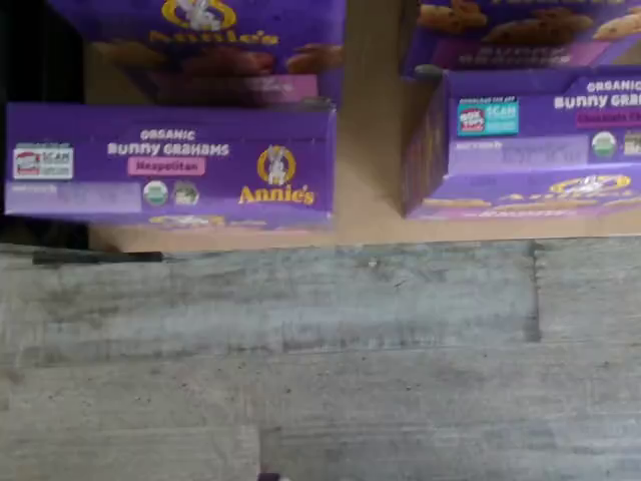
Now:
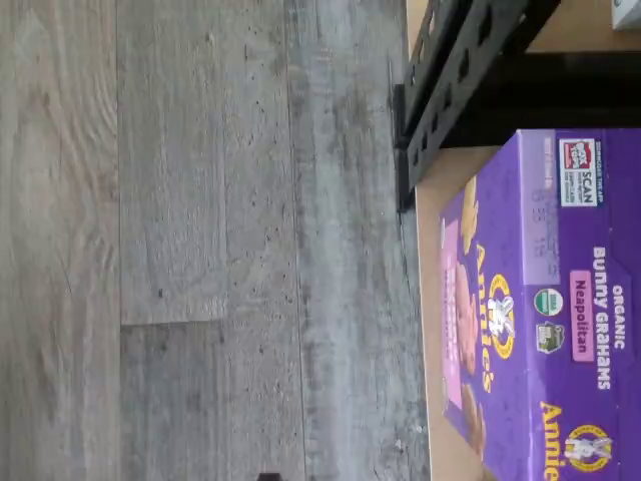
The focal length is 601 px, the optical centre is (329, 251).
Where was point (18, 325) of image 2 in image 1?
out of view
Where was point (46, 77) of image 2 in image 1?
out of view
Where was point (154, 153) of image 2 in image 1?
hidden
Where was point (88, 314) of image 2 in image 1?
hidden
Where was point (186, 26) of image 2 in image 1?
out of view
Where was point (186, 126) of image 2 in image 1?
hidden
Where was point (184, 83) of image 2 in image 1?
out of view
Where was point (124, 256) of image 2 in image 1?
hidden
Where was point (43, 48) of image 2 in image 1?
out of view
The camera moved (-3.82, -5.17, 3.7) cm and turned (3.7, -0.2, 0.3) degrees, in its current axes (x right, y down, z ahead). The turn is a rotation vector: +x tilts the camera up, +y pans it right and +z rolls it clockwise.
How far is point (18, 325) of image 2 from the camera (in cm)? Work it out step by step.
In image 1: out of view, so can't triangulate
Estimated depth ≈ 49.8 cm
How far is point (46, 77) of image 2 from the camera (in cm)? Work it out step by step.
In image 1: out of view, so can't triangulate
Estimated depth ≈ 53.0 cm
